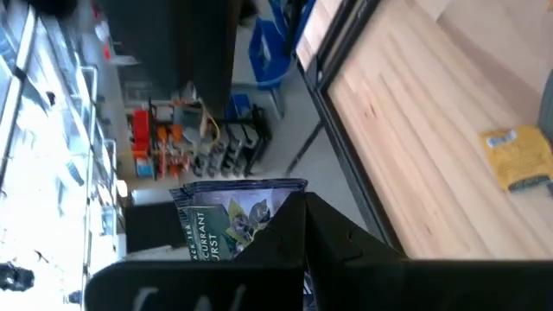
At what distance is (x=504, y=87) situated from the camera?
311 mm

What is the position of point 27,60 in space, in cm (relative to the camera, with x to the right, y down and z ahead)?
(-275.1, -106.3, 302.8)

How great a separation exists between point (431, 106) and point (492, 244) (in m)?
0.19

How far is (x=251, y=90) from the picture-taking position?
117.93 inches

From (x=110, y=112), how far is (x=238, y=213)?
16.869ft

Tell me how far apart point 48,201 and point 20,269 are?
891mm

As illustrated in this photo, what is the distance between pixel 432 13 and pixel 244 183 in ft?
1.35

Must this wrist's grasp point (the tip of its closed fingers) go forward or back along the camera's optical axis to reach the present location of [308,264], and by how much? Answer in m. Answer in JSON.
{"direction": "back", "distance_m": 0.020}

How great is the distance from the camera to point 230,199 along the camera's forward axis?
119mm

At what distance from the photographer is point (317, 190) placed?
2341mm

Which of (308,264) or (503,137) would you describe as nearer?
(308,264)

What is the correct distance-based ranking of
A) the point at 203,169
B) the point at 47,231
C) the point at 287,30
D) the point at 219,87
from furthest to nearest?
the point at 47,231, the point at 203,169, the point at 287,30, the point at 219,87

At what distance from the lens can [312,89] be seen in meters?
0.64

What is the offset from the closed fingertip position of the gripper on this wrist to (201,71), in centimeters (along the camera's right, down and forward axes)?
(-4.6, -5.9, 1.9)

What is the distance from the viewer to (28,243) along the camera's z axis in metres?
3.54

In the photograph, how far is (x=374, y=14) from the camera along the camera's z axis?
0.48 m

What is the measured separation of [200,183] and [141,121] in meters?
2.86

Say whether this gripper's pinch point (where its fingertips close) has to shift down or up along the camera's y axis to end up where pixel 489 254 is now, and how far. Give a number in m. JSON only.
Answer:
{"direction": "down", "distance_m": 0.098}

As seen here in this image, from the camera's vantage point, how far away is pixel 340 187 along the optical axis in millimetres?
2051

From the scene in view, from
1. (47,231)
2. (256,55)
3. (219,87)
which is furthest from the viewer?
(47,231)

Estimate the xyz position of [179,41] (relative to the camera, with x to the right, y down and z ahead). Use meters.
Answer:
(-0.033, -0.039, 0.093)

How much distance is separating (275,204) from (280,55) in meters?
2.59

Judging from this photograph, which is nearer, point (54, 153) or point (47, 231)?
point (47, 231)

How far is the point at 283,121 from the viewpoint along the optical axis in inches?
112.33

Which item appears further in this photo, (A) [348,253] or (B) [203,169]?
(B) [203,169]

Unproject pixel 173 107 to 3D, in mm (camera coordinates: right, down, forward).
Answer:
(-1008, -483, 2665)

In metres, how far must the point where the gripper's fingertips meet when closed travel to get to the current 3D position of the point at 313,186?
2.31
